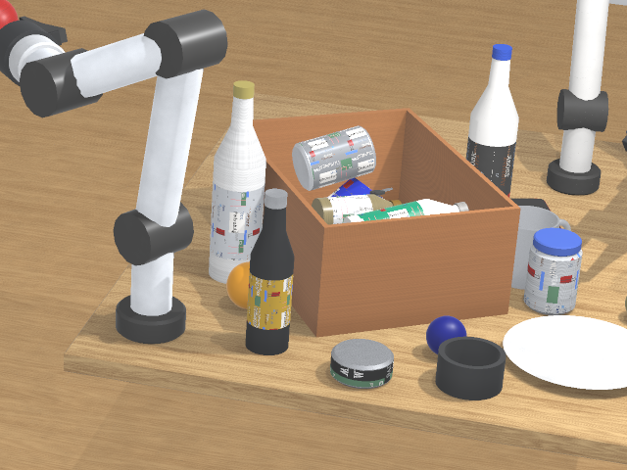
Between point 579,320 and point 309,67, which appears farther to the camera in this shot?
point 309,67

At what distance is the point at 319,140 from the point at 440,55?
3760 millimetres

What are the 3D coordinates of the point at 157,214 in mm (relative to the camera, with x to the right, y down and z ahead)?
(-210, -27, 2515)

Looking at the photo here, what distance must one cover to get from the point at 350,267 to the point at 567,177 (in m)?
0.671

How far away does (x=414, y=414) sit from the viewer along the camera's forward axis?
246.8cm

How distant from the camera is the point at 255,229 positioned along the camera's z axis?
2.742m

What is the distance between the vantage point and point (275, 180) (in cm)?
273.1

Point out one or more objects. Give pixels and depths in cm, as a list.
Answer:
- bottle (237,189): 270.2 cm

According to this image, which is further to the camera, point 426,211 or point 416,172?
point 416,172

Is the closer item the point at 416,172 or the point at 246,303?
the point at 246,303

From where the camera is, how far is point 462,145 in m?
3.328

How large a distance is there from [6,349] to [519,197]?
1.692 m

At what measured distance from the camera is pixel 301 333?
2641 mm

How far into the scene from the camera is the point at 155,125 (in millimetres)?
2455

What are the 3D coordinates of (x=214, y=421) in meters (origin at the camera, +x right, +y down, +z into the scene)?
(-0.221, 0.415, 4.165)

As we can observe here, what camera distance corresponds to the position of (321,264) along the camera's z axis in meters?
2.585

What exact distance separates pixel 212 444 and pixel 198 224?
4.012ft

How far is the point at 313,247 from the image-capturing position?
2611 mm
